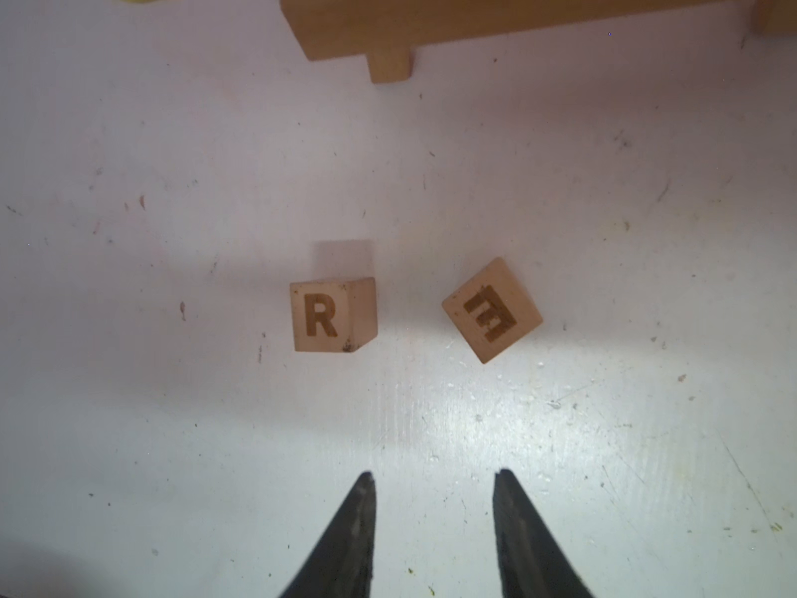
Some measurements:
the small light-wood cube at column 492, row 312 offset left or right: 2 cm right
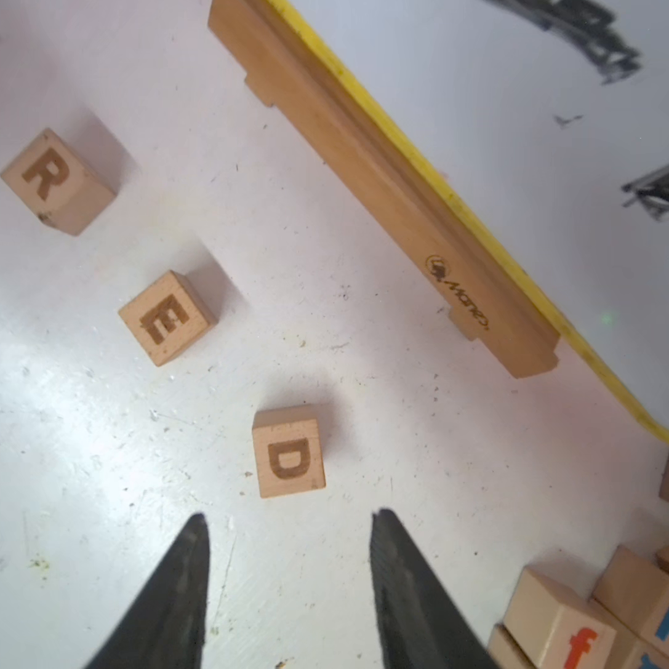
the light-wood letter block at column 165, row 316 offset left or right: 6 cm left
